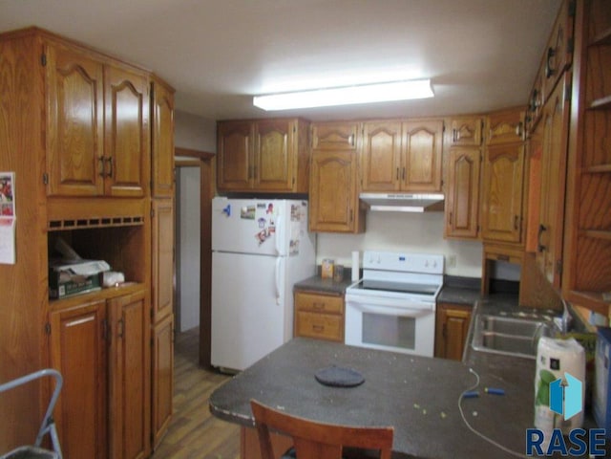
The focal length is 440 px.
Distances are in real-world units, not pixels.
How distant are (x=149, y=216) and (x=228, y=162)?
1549 millimetres

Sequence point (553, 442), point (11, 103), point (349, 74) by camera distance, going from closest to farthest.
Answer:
point (553, 442)
point (11, 103)
point (349, 74)

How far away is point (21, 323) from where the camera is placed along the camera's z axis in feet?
6.58

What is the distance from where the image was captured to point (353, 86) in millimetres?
2754

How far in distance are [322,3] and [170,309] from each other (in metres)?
2.15

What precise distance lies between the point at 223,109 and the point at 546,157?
2462 millimetres

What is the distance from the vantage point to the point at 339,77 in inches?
102

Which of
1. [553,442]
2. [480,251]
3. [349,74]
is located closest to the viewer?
[553,442]

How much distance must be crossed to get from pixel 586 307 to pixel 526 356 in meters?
0.92

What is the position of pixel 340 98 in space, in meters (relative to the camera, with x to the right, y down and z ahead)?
(0.23, -0.86, 2.91)

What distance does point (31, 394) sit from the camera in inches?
79.3

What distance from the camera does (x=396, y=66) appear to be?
7.72ft

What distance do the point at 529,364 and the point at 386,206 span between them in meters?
1.97

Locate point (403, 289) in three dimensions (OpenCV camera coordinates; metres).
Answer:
(0.82, 0.50, 3.71)

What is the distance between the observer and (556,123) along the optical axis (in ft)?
5.33

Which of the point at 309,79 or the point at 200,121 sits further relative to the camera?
the point at 200,121

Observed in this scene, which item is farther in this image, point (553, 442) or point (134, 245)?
point (134, 245)

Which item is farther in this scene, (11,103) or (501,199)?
(501,199)

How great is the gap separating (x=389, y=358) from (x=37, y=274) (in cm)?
162

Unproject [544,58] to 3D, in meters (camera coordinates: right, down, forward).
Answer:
(1.09, -0.78, 2.02)

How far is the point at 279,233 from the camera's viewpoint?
12.2 ft

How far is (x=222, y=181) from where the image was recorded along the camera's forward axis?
4086 millimetres

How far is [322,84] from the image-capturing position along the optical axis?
9.00 ft
